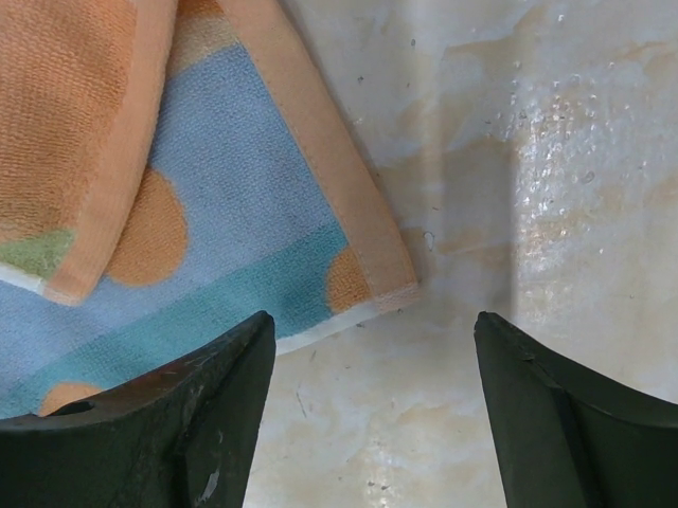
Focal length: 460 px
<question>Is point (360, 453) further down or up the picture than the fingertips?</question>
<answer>down</answer>
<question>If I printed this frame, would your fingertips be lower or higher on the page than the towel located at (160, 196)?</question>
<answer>lower</answer>
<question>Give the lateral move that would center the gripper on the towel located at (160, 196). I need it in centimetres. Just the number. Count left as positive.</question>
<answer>7.1</answer>
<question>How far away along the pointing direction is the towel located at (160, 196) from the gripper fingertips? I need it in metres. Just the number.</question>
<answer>0.031</answer>
